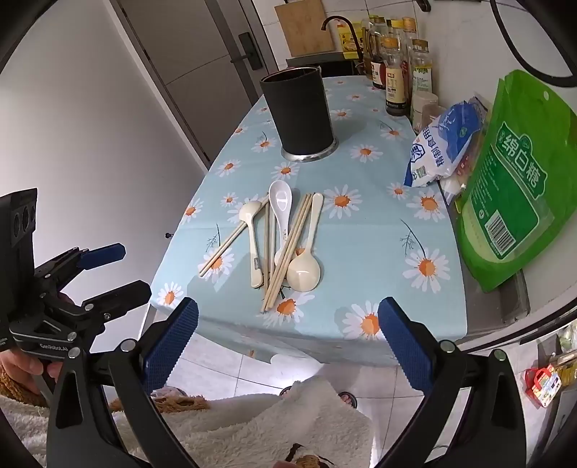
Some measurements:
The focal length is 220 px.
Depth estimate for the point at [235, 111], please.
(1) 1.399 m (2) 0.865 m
1
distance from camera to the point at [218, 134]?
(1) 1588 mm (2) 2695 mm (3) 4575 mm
1
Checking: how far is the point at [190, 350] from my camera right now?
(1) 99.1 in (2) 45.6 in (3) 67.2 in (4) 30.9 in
2
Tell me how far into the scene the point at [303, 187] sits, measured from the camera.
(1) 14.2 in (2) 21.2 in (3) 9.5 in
1
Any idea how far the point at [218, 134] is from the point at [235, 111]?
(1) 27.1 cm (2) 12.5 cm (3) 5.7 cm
1
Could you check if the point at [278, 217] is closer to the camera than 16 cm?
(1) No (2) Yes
1
